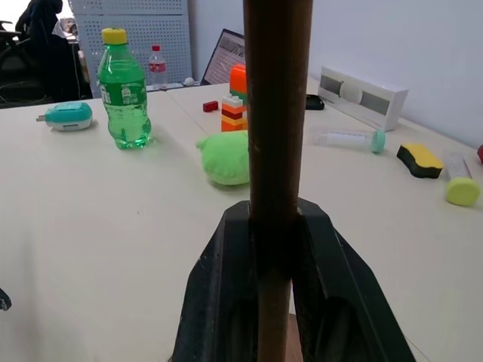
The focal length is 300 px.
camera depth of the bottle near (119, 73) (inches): 16
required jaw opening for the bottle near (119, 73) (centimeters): 6
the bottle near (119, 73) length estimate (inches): 6
